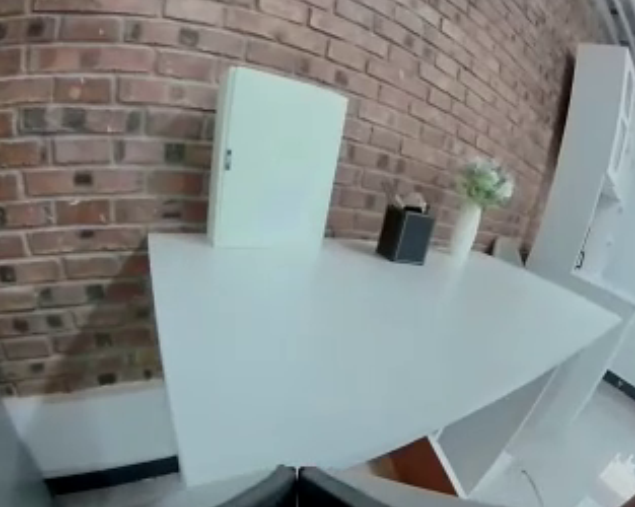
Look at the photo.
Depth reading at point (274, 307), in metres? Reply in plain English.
Point (274, 307) appears at a camera distance of 0.347 meters.
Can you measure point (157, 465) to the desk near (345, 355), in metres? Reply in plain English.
distance from point (157, 465) to the desk near (345, 355) is roughly 0.857 meters
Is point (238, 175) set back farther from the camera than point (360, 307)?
yes
